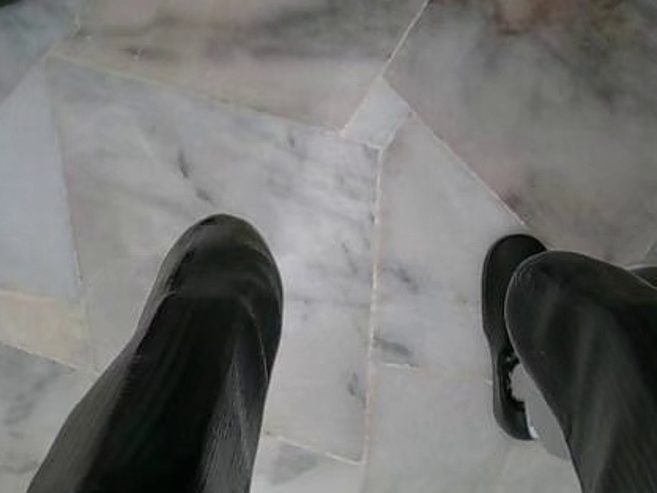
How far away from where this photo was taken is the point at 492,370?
66.2 cm

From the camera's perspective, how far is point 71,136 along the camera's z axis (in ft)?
2.401

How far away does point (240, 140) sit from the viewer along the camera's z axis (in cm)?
69.9

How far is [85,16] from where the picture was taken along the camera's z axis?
728 millimetres

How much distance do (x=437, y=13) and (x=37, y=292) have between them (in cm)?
53.9

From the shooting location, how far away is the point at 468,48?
2.165 feet

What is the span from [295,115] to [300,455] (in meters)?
0.366

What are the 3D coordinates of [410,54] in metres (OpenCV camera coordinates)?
(0.087, -0.203, 0.669)

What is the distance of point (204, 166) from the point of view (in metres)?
0.706

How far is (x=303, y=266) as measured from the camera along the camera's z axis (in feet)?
2.264

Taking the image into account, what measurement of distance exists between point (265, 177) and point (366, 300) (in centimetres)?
17.1

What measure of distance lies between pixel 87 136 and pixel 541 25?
0.507 m

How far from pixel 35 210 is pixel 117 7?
24.6 centimetres

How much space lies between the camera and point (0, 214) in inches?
29.44

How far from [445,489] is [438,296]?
0.666 ft

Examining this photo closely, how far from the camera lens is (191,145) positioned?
27.88 inches

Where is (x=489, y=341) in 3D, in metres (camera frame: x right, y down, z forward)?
(0.167, 0.098, 0.657)

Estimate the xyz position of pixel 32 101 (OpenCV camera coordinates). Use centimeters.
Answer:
(-33.5, -16.5, 74.0)
